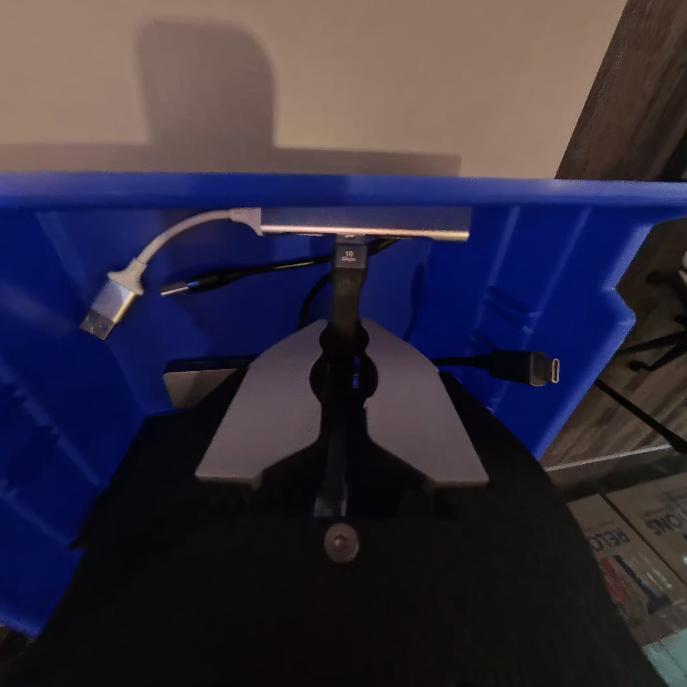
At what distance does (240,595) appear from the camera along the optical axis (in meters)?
0.04

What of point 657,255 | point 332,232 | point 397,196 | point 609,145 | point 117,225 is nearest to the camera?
point 397,196

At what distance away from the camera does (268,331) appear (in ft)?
0.57

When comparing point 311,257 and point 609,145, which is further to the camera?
point 609,145

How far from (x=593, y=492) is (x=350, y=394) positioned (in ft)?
11.48

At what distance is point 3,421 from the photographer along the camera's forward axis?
0.10 metres

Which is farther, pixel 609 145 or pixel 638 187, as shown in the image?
pixel 609 145

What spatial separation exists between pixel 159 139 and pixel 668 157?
1.56 metres

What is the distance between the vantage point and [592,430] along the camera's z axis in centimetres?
205.1

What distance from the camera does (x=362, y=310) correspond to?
0.595ft

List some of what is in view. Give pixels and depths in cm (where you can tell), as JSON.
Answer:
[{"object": "blue bin", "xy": [520, 193], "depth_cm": 5.7}, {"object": "slim grey hub", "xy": [364, 225], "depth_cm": 10.5}, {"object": "silver plug", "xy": [107, 308], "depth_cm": 13.5}, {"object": "flat black cable", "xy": [344, 297]}]

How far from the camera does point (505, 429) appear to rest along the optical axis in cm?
7.5

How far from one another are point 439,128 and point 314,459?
0.510 feet

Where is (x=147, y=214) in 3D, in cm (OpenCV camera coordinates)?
(-8.7, -5.7, 12.8)

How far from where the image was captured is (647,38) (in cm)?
76.9

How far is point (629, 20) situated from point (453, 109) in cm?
116.0

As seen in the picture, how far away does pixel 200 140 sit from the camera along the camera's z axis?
12.0 cm

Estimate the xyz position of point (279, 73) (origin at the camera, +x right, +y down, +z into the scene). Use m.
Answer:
(-0.025, -0.106, 0.113)
